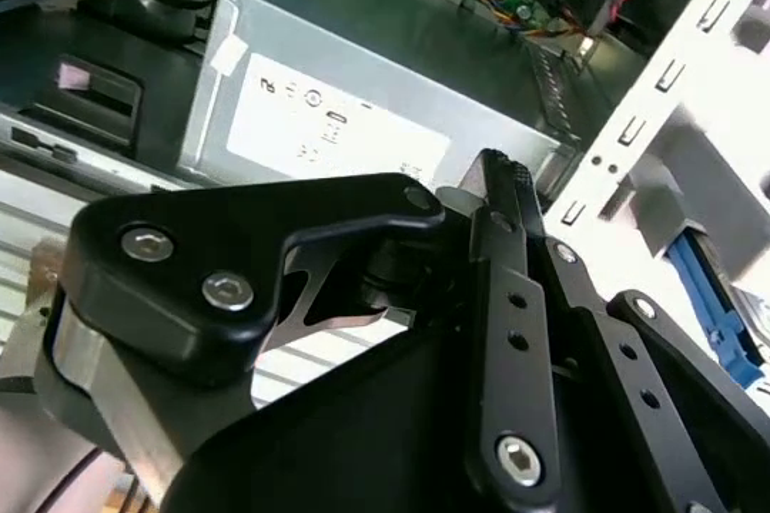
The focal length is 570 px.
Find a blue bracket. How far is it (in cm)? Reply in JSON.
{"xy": [720, 324], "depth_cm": 30.4}
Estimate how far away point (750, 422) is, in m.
0.092
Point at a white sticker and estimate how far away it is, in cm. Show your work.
Location: (300, 127)
Endpoints: (238, 100), (430, 182)
Size in the image = sqrt((430 - 238)^2 + (182 - 100)^2) = 209 px
Physical size: about 7.8 cm
Distance from the camera = focal length * physical size / size in the image = 570 * 7.8 / 209 = 21.3 cm
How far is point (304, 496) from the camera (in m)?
0.058
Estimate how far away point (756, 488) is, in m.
0.085
